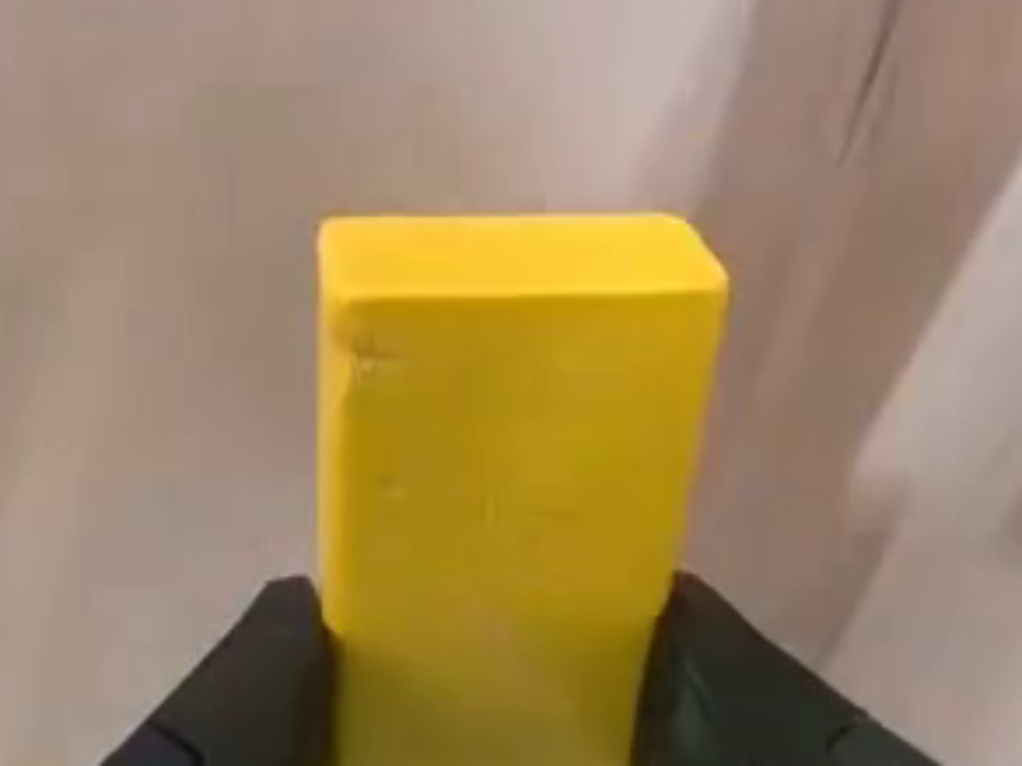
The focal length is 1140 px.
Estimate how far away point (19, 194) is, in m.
0.143
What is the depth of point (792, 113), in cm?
14.1
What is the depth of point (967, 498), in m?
0.156
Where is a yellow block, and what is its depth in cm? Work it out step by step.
Location: (516, 505)
Opposite edges: (320, 538), (681, 542)
Size in the image = √((681 − 320)² + (542 − 538)²) = 361 px
Physical size ≈ 2.7 cm
Distance = focal length × physical size ÷ size in the image = 1140 × 2.7 ÷ 361 = 8.5 cm
